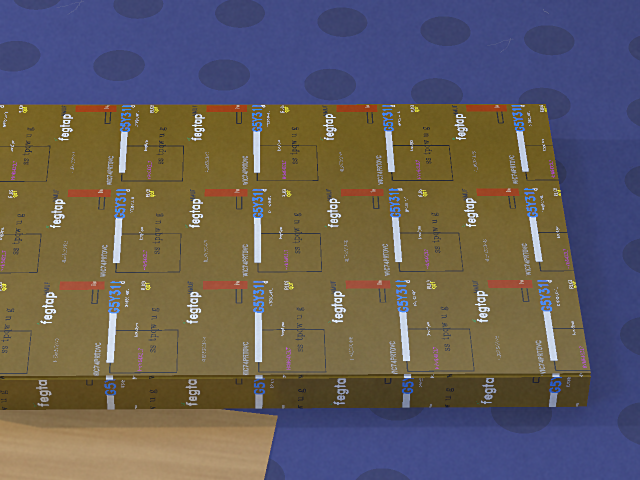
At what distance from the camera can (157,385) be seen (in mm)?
827

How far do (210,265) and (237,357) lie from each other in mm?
53

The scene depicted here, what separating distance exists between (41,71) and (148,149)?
93mm

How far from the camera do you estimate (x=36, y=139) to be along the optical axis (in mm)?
928

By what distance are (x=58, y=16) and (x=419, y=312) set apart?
0.874ft

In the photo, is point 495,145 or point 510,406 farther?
point 495,145

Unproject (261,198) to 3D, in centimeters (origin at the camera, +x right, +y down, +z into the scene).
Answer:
(-2.4, -1.7, 90.2)

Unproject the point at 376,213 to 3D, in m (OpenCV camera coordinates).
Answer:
(0.023, -0.011, 0.896)

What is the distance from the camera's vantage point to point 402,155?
3.033 ft

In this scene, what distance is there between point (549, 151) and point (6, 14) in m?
0.267

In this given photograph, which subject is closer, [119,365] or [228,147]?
[119,365]

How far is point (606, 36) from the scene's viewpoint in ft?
3.344

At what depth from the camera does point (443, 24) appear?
102.4 cm

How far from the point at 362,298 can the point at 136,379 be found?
0.096 metres

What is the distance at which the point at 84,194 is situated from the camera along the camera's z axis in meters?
0.902

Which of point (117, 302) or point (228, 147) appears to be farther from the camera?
point (228, 147)

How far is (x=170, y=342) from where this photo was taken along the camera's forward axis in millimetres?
838

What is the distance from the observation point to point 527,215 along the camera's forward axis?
0.897 m

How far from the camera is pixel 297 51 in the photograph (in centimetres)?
100.6

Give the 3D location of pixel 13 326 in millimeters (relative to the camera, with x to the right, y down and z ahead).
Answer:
(-116, 33, 843)

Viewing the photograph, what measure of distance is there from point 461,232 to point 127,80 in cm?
18.6
